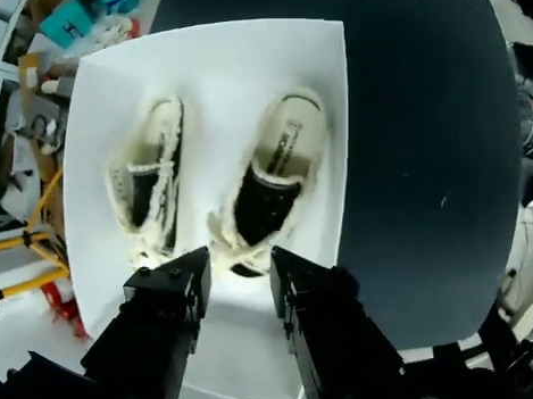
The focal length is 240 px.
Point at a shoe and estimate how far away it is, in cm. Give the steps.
Pixel: (259, 214)
Opposite edges: (241, 167), (303, 201)
Apparent span = sqrt((303 - 241)^2 + (201 - 167)^2) = 71 px
True span: about 7.0 cm
Distance = focal length * true span / apparent span = 240 * 7.0 / 71 = 23.7 cm
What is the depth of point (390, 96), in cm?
26.5
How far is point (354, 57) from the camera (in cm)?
27.9
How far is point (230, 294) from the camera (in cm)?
31.9
